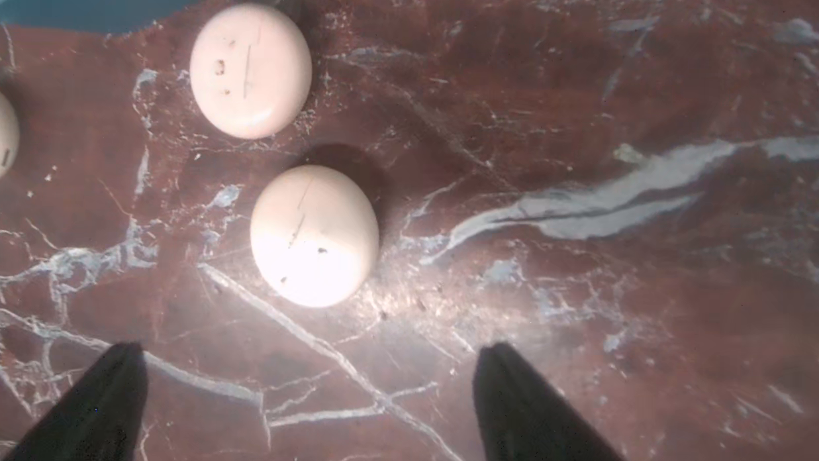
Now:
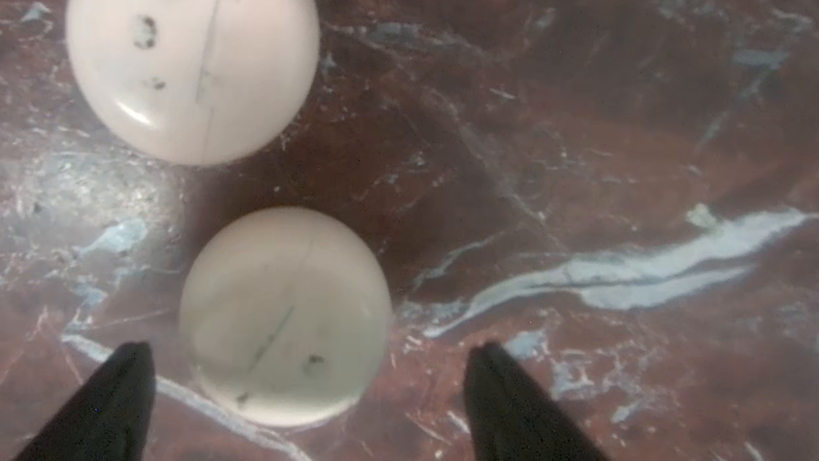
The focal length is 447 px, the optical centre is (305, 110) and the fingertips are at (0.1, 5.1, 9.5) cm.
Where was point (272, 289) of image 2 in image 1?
[291, 203]
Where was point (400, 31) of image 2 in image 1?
[365, 52]
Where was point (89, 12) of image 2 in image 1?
[197, 63]
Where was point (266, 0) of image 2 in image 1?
[273, 42]
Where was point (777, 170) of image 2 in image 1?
[688, 108]
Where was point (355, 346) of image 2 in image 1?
[347, 242]
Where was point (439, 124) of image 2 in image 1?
[401, 106]
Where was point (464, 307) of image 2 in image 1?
[446, 239]
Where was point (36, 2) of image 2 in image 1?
[182, 70]
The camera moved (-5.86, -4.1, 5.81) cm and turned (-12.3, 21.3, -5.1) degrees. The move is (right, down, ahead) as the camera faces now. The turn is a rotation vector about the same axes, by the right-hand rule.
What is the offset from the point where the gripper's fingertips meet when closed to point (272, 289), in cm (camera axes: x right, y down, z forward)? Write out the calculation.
Match in image 1: (291, 203)
Lens distortion: small
Without the rotation = (291, 203) rotated by (12.3, -21.3, 5.1) degrees = (112, 99)
Disparity in y = 99 - 289 = -190 px
Pixels from centre = 99 - 110 = -11 px
Depth = (focal length · move down - pixels from centre · move ahead) / disparity = (447 · (-4.1) - (-11) · 5.81) / (-190) = (-1832.7 - (-63.91)) / (-190) = -1768.79 / (-190) = 9.3 cm
Right of the camera ≈ -0.7 cm
Down from the camera ≈ 3.5 cm
Offset = (right, down, depth) - fingertips = (-0.7, 3.5, 9.3) - (0.1, 5.1, 9.5) = (-0.8, -1.6, -0.2) cm
Would closing now pinch that exact spot? maybe
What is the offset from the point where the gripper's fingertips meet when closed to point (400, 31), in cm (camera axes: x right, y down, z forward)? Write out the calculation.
Match in image 1: (365, 52)
Lens distortion: small
Without the rotation = (365, 52) rotated by (12.3, -21.3, 5.1) degrees = (205, -55)
Disparity in x = 205 - 400 = -195 px
Pixels from centre = 205 - 305 = -100 px
Depth = (focal length · move right - pixels from centre · move ahead) / disparity = (447 · (-5.86) - (-100) · 5.81) / (-195) = (-2619.42 - (-581)) / (-195) = -2038.42 / (-195) = 10.5 cm
Right of the camera ≈ 2.2 cm
Down from the camera ≈ -1.7 cm
Offset = (right, down, depth) - fingertips = (2.2, -1.7, 10.5) - (0.1, 5.1, 9.5) = (2.1, -6.8, 1.0) cm
Would closing now pinch that exact spot? no
